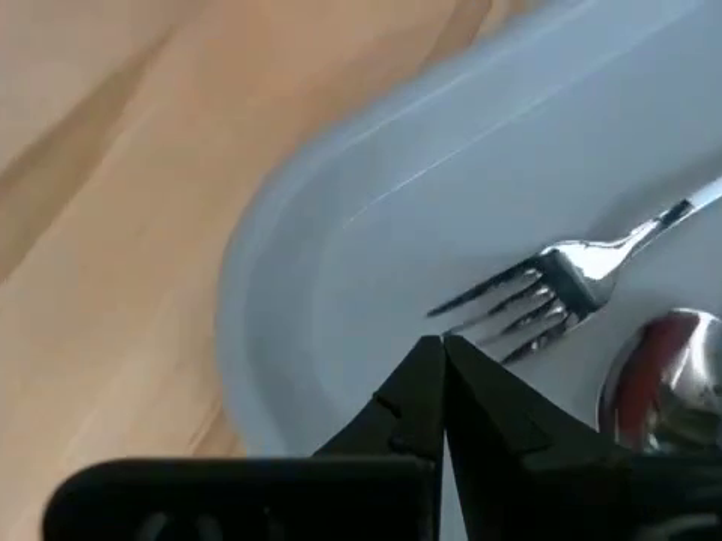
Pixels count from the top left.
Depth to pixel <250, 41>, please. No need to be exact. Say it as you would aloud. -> One hundred eighty-seven millimetres.
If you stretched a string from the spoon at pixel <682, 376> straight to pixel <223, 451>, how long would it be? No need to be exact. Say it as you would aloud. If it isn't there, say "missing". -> One hundred thirty millimetres.
